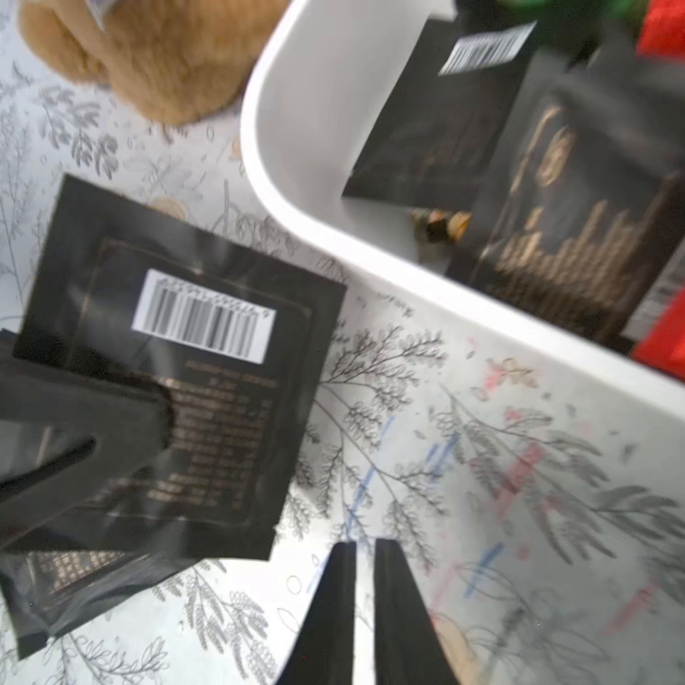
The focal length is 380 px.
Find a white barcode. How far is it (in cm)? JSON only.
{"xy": [184, 312], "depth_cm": 10.7}
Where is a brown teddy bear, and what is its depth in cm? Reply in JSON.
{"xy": [173, 53], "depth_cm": 16.1}
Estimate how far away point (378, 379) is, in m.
0.16
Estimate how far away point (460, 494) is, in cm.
14.1
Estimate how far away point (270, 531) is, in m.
0.13
